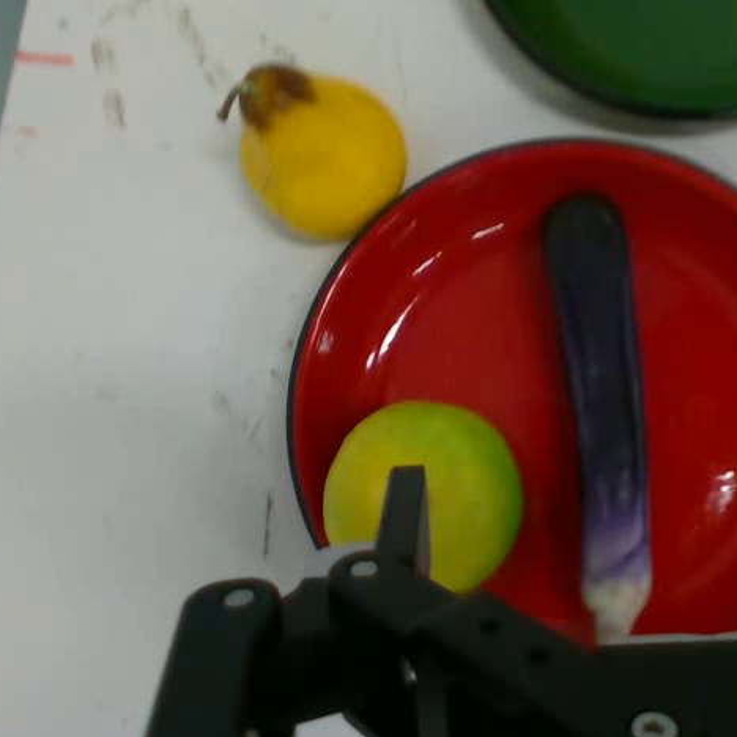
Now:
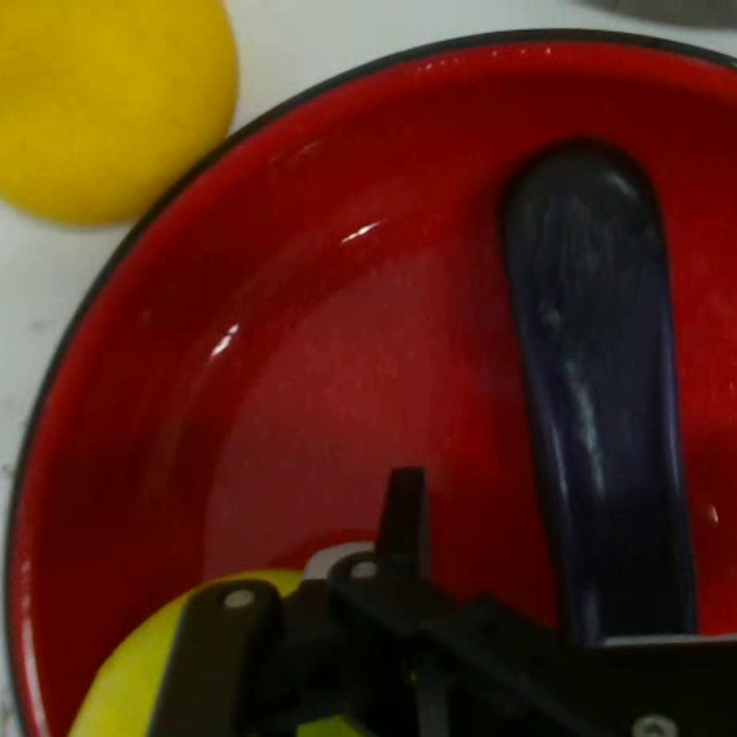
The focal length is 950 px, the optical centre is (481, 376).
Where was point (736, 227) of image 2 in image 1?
[670, 239]
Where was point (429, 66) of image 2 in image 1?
[502, 157]
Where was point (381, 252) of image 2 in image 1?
[479, 255]
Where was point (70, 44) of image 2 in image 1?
[335, 148]
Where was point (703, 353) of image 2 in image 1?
[653, 307]
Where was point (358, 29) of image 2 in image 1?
[466, 139]
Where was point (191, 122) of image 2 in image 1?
[384, 186]
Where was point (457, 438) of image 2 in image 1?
[519, 355]
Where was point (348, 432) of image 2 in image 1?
[459, 352]
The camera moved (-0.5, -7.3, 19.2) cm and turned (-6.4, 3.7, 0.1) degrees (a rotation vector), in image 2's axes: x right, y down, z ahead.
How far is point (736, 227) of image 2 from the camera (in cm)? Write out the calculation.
Match in image 1: (670, 239)
Lens distortion: small
With the camera's turn undone = (670, 239) rotated by (6.4, -3.7, -0.1) degrees = (610, 130)
Disparity in x = 610 - 736 = -126 px
Pixels from centre = 610 - 481 = 129 px
Depth = (focal length * move right - pixels from centre * move ahead) / disparity = (950 * (-0.5) - 129 * 19.2) / (-126) = (-475 - 2476.8) / (-126) = -2951.8 / (-126) = 23.4 cm
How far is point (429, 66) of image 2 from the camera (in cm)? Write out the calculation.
Match in image 1: (502, 157)
Lens distortion: small
With the camera's turn undone = (502, 157) rotated by (6.4, -3.7, -0.1) degrees = (440, 42)
Disparity in y = 42 - 66 = -24 px
Pixels from centre = 42 - 376 = -334 px
Depth = (focal length * move down - pixels from centre * move ahead) / disparity = (950 * (-7.3) - (-334) * 19.2) / (-24) = (-6935 - (-6412.8)) / (-24) = -522.2 / (-24) = 21.8 cm
